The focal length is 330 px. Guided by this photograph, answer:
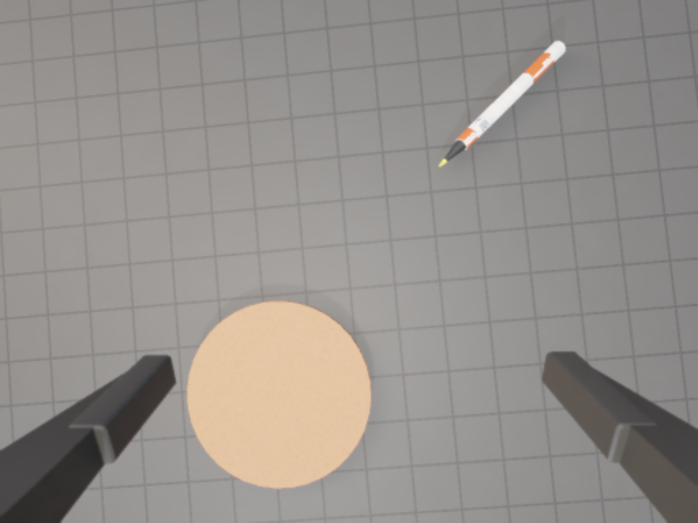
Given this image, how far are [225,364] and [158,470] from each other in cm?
7.3

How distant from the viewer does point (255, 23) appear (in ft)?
0.64

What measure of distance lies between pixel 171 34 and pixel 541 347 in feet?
0.92

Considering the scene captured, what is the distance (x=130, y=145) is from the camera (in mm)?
195

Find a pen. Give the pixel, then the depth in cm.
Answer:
(506, 100), 18.0 cm

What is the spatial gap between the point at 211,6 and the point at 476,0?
15.4 centimetres

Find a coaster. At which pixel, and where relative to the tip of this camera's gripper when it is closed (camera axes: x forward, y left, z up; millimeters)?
[278,394], offset (86, 41, -42)

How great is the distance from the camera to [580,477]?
18.1 centimetres

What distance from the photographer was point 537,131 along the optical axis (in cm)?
18.7

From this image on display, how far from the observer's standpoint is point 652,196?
18.4 cm

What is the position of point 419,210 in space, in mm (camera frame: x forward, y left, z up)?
(188, -40, 29)

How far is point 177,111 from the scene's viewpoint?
7.65 inches

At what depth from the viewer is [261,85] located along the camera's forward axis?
19.3 cm

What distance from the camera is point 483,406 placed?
184 millimetres

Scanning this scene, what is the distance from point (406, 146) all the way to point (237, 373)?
15.9cm

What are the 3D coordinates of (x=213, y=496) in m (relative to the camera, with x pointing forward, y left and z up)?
(0.187, 0.076, -0.133)
